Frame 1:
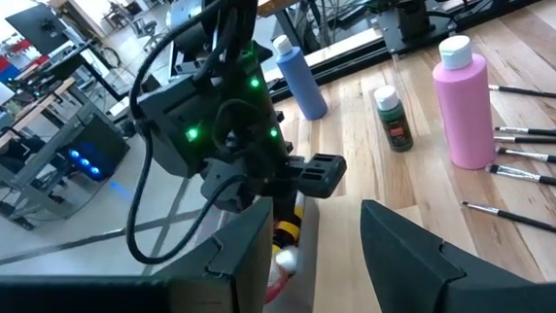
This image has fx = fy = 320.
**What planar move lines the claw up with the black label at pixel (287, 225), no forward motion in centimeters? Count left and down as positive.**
(1.3, 13.9)

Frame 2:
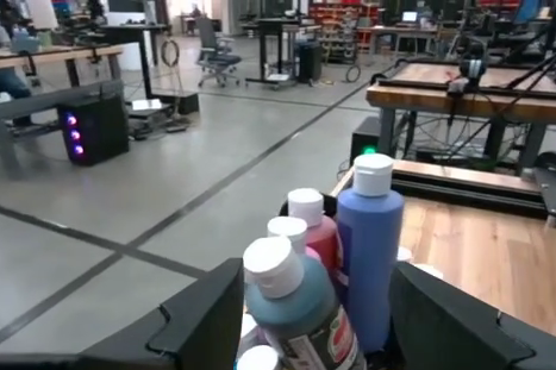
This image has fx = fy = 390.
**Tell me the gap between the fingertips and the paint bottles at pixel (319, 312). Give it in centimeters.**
10.4

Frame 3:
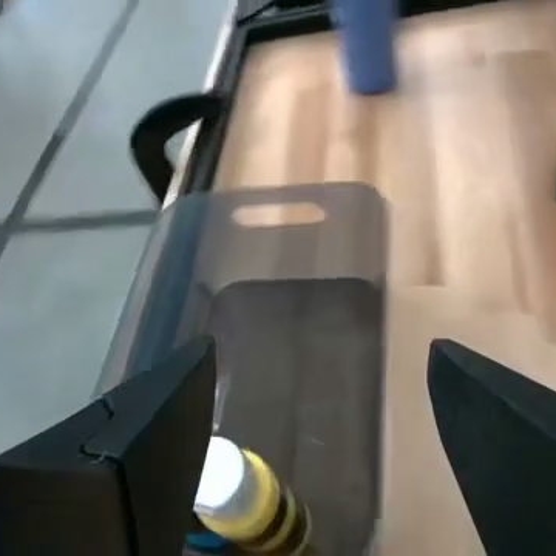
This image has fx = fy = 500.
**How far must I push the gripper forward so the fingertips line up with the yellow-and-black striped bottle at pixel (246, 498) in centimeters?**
5.9

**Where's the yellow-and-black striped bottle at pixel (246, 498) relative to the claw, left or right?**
left

